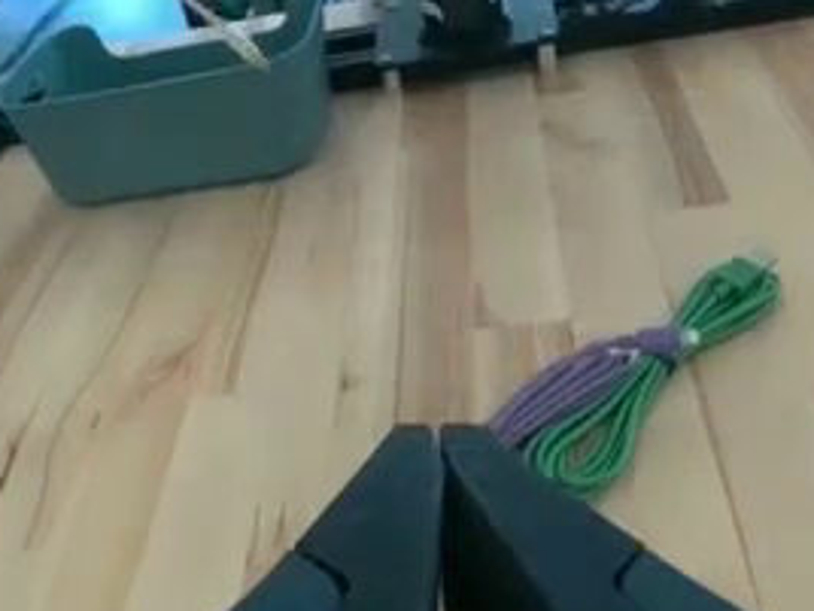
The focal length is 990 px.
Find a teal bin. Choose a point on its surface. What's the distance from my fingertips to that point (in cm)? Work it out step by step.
Where the fingertips would meet: pixel (441, 476), depth: about 11.0 cm
Teal bin: pixel (165, 123), depth: about 61.3 cm
Forward = object depth - fingertip depth = 61.3 - 11.0 = 50.3 cm
Right of the fingertips: about -12.5 cm
Down from the fingertips: about -13.2 cm
Straight-line distance = sqrt(forward^2 + right^2 + down^2) = sqrt(50.3^2 + (-12.5)^2 + (-13.2)^2) = 53.5 cm
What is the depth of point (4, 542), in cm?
41.6
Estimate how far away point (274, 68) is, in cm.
59.4
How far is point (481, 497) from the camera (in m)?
0.086
